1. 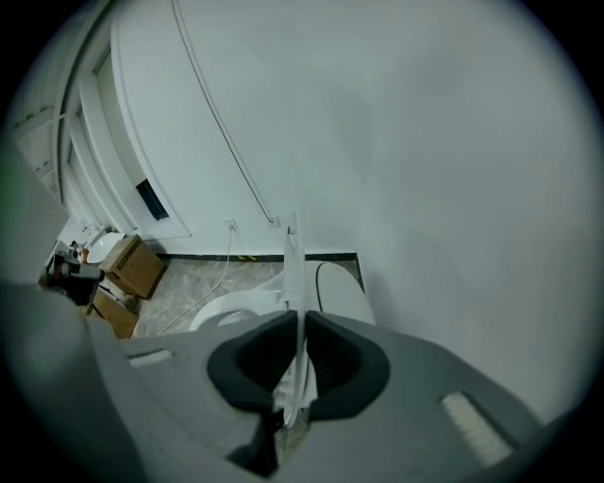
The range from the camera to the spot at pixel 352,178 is 0.708m.
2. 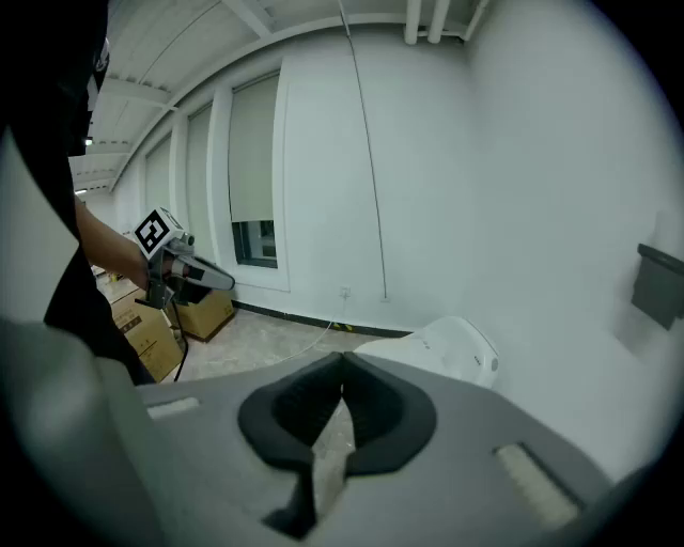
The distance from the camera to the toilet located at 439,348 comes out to 0.682m.
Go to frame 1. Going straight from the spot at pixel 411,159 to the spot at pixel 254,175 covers 0.744m.
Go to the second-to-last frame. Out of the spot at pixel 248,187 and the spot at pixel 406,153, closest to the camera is the spot at pixel 406,153.
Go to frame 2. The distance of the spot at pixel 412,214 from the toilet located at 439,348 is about 0.878m.
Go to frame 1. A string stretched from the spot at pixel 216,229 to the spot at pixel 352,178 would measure 1.068m.
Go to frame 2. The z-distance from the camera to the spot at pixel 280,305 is 1.576m.
